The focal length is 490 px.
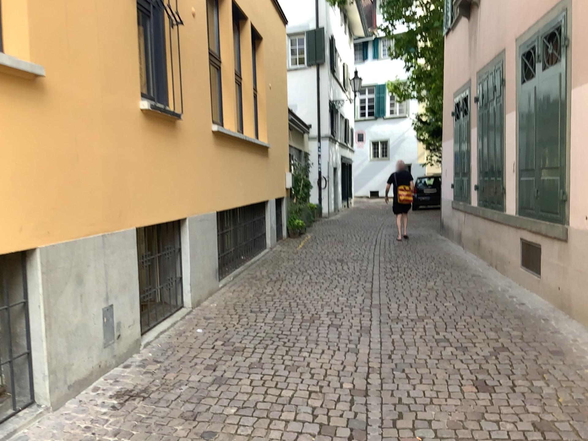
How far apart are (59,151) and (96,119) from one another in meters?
0.50

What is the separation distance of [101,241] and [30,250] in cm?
69

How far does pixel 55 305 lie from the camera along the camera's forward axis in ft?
10.2

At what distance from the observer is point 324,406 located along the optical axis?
3.13 meters

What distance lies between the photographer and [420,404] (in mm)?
3137

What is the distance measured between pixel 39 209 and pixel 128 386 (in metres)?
1.36

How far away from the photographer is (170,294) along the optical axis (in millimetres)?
4898

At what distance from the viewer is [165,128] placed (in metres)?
4.72

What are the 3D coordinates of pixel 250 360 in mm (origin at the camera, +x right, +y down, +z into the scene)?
(-308, 1113, 3904)

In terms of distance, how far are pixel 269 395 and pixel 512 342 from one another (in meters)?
2.18

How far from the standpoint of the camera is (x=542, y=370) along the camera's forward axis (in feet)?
11.6

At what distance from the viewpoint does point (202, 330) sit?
15.3 ft

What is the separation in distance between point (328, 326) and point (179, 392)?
185 centimetres

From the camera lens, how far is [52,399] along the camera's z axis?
308 cm

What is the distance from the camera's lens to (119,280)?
383cm

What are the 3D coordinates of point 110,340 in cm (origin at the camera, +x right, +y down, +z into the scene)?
(-135, 90, 369)

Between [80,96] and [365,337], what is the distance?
305 centimetres

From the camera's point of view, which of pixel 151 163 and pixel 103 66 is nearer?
pixel 103 66

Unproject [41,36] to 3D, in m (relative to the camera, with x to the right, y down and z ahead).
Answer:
(-1.52, -1.13, 3.01)
